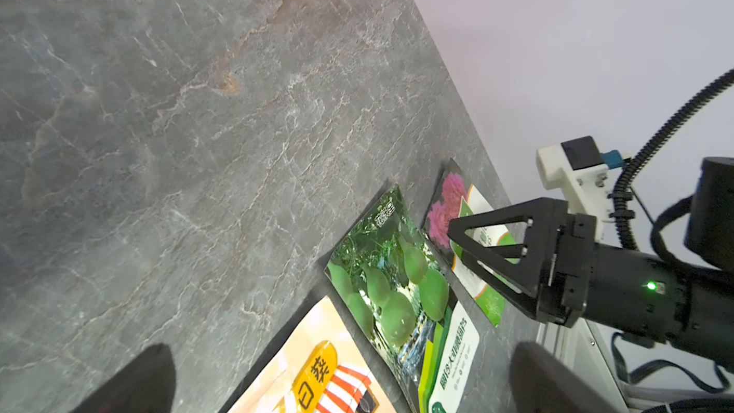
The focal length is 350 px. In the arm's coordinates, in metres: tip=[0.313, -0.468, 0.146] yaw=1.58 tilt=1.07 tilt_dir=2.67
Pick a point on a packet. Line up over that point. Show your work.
Packet: pixel (388, 280)
Where the gripper would land: (183, 351)
Offset right in the picture ≈ 0.158 m
Offset up in the picture ≈ 0.046 m
Picture right, in the arm's axes = (cos(yaw), sin(yaw)) = (cos(1.58), sin(1.58)) = (-0.009, 1.000)
Picture up, in the arm's axes = (-sin(yaw), cos(yaw)) = (-1.000, -0.009)
Move = offset right * picture right + offset up * picture up = 0.158 * (-0.009, 1.000) + 0.046 * (-1.000, -0.009) = (-0.047, 0.158) m
Target = tip + move = (0.313, -0.468) + (-0.047, 0.158) = (0.266, -0.310) m
Length of the move = sqrt((-0.047)^2 + 0.158^2) = 0.165 m
Lined up before the move (within 0.02 m)? 0.165 >= 0.02, so no
